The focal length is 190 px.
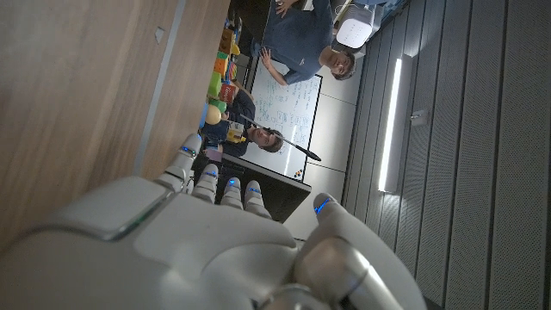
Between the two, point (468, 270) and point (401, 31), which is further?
point (401, 31)

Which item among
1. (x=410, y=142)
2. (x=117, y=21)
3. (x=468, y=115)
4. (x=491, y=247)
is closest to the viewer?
(x=117, y=21)

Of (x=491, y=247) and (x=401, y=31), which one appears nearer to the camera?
(x=491, y=247)

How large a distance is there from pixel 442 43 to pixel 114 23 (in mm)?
2091

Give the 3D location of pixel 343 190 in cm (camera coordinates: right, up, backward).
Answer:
(89.3, -35.5, -236.0)

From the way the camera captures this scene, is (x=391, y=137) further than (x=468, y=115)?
Yes

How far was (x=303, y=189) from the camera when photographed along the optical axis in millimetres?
742

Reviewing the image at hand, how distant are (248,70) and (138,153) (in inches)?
70.13

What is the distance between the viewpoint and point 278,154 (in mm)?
2030

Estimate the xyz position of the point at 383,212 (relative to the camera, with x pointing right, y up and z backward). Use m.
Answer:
(1.013, -0.441, -1.730)

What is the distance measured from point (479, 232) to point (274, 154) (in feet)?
5.067

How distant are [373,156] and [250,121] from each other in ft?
4.366

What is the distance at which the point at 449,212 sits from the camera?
1225 millimetres

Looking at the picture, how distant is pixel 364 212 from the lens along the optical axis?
195.3 centimetres

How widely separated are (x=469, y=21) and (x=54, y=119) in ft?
6.906

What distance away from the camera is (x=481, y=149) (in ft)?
3.692

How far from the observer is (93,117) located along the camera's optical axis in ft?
0.508

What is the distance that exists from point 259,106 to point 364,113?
1.256m

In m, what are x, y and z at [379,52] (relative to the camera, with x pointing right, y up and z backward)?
(1.217, 1.126, -2.161)

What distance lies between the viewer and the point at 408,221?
1483 millimetres

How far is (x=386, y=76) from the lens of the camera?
78.78 inches

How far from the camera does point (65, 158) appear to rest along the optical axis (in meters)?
0.138

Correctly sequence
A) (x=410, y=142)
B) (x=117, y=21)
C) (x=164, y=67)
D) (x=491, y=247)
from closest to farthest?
1. (x=117, y=21)
2. (x=164, y=67)
3. (x=491, y=247)
4. (x=410, y=142)
